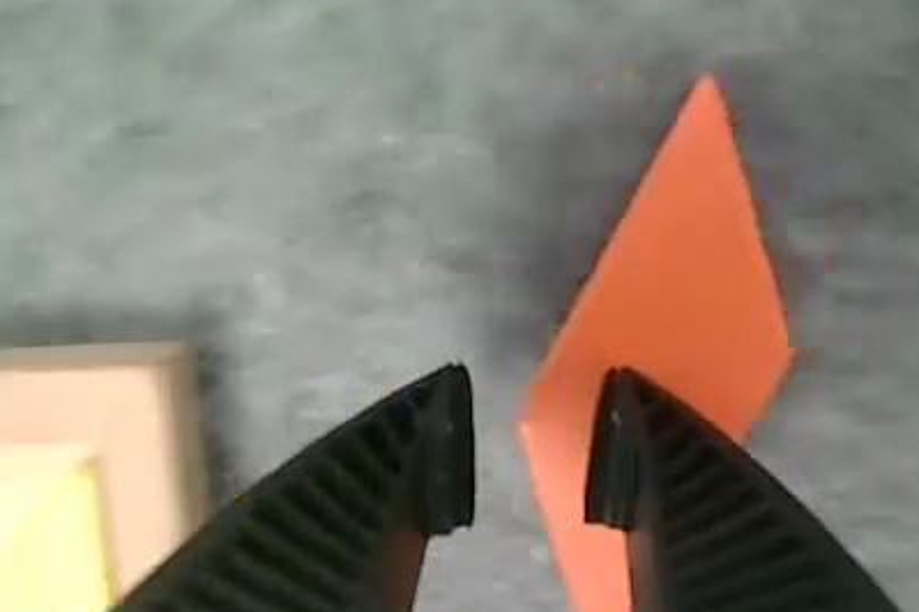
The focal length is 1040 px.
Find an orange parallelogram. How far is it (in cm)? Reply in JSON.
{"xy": [678, 302], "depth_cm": 12.6}
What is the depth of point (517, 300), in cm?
13.2
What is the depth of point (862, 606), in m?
0.09
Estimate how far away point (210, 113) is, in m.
0.13
